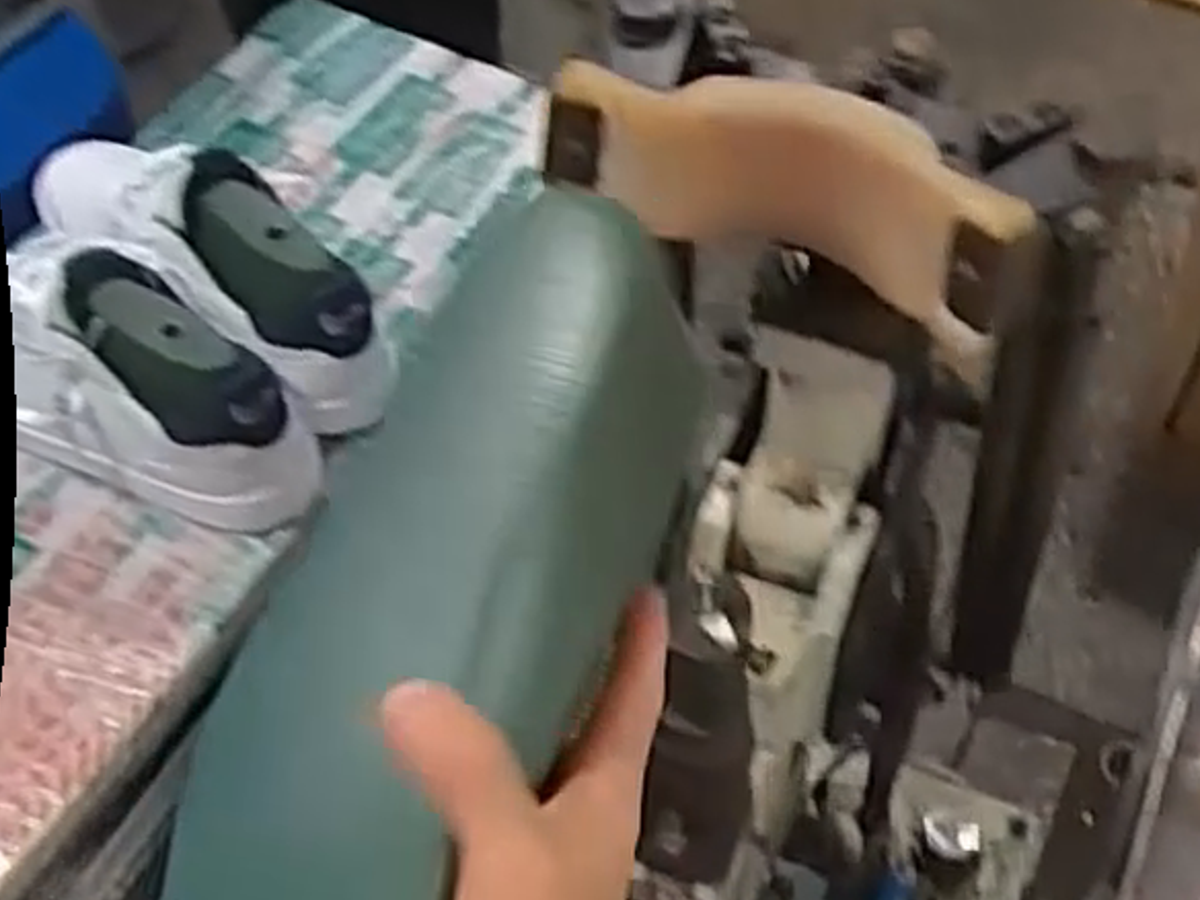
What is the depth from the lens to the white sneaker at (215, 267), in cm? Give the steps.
Edge pixels: (50, 154), (384, 407)
True span across the line of sight ~ 26.8 cm
Span in the image = sqrt((384 - 50)**2 + (407 - 154)**2) = 419 px
Focal length ~ 1460 px
Distance from the camera = focal length * true span / span in the image = 1460 * 26.8 / 419 = 93.4 cm
